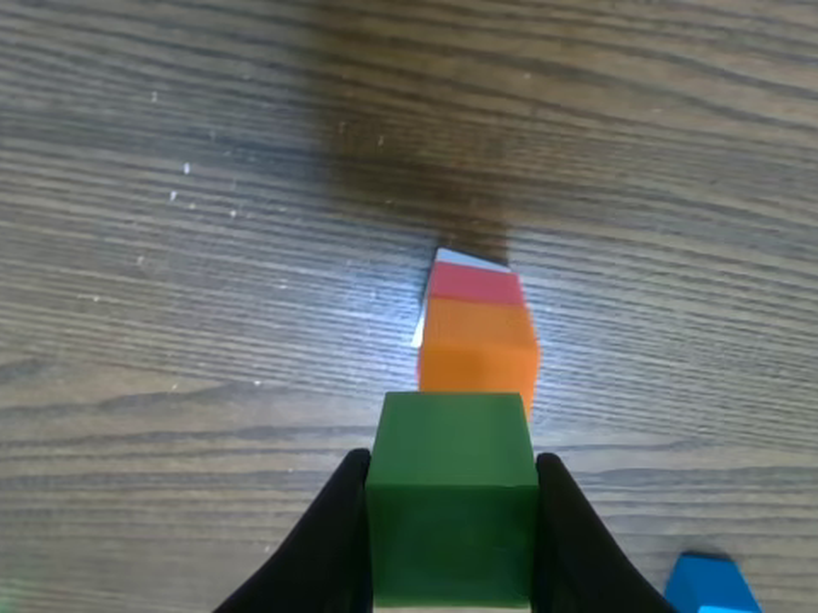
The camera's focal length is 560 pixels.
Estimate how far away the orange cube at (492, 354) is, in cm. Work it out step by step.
Real span ≈ 2.7 cm
Endpoints: (423, 342), (539, 363)
Span in pixels = √((539 - 423)² + (363 - 342)²) = 118 px
Distance = focal length × real span / span in pixels = 560 × 2.7 / 118 = 12.8 cm
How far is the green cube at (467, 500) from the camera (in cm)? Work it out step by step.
Real span ≈ 2.5 cm
Endpoints: (367, 500), (535, 500)
Span in pixels = 535 - 367 = 168 px
Distance = focal length × real span / span in pixels = 560 × 2.5 / 168 = 8.3 cm
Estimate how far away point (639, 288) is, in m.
0.194
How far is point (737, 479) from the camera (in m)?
0.222
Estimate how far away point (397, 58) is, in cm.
16.9
